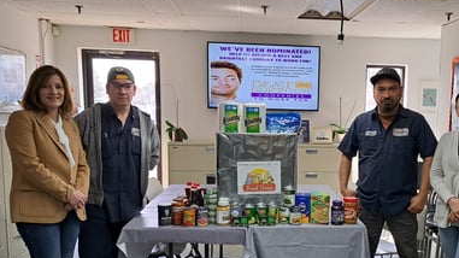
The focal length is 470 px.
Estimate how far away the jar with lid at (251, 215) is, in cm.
265.8
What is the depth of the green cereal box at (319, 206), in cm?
271.7
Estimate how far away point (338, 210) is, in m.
2.696
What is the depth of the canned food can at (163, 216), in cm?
262.7
